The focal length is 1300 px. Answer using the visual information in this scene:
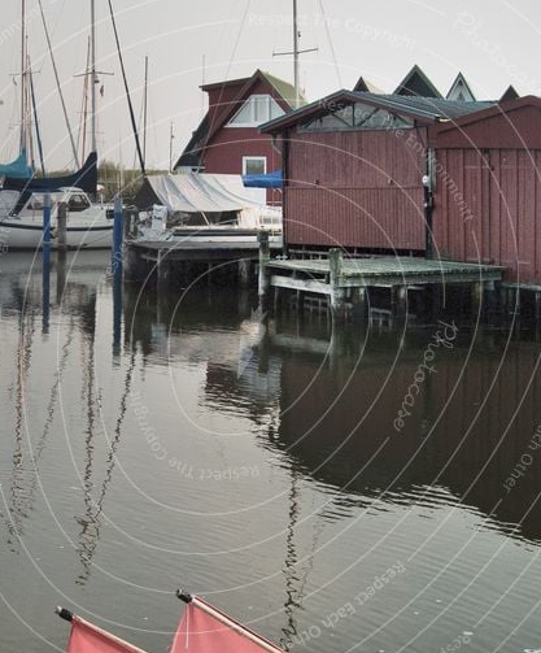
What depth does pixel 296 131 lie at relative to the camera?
71.1 ft

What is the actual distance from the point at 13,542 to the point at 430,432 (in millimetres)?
4756

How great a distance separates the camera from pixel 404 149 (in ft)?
64.7

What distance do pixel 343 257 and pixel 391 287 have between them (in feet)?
6.67

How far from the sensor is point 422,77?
32.9m

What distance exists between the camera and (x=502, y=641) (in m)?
6.42

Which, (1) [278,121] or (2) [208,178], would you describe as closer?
(1) [278,121]

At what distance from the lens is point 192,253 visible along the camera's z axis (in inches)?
972

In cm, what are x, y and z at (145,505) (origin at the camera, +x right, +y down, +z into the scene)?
(-85, 122, 878)

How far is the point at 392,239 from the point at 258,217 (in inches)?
299

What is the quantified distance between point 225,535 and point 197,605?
13.2ft

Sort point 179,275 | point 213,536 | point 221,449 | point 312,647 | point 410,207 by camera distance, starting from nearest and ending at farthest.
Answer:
point 312,647
point 213,536
point 221,449
point 410,207
point 179,275

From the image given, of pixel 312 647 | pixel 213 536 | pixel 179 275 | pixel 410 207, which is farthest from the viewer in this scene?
pixel 179 275

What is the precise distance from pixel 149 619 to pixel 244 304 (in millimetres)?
16247

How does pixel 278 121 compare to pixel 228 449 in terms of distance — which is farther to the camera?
pixel 278 121

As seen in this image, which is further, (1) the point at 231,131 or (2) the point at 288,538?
(1) the point at 231,131

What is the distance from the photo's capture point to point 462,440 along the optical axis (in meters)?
11.2

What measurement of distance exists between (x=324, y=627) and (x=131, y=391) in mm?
7125

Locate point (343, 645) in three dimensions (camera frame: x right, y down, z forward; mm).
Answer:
(357, 1568, 6337)

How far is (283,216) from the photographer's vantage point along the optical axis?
22.6 meters

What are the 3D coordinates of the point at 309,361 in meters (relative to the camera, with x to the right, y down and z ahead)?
(0.48, 0.43, 15.94)

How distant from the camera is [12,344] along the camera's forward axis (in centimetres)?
1657

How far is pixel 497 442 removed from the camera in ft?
36.5
